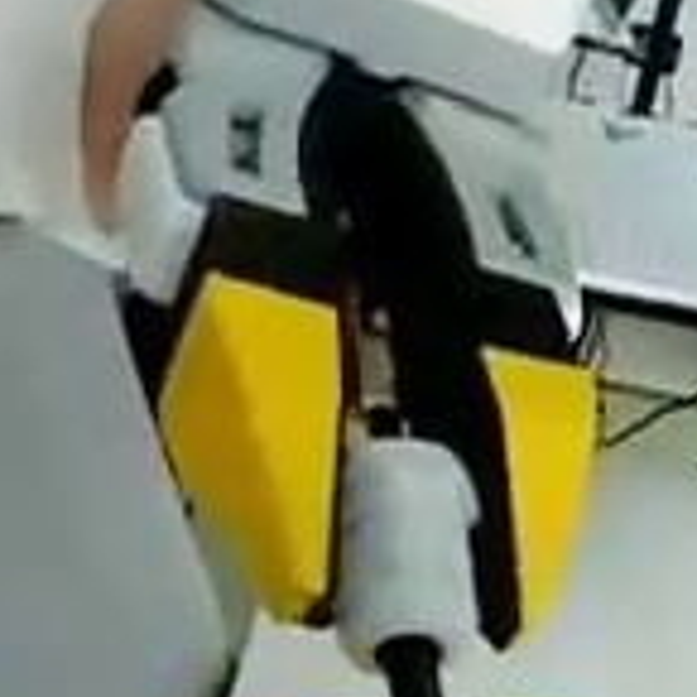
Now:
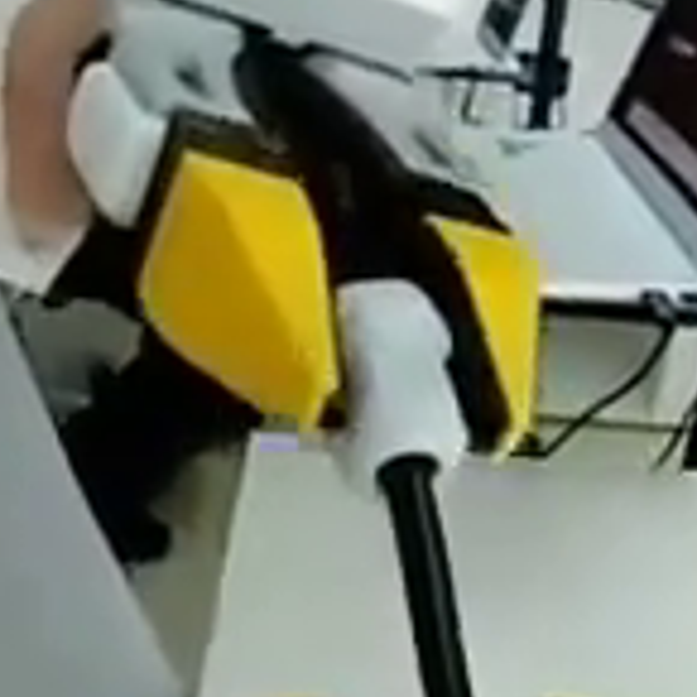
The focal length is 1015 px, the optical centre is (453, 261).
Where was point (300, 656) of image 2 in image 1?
hidden
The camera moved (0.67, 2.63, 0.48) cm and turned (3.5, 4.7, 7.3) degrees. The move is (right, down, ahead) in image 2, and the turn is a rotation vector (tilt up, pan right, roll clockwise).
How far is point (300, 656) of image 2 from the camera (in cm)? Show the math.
In image 1: hidden, so can't triangulate
Depth ≈ 46.8 cm
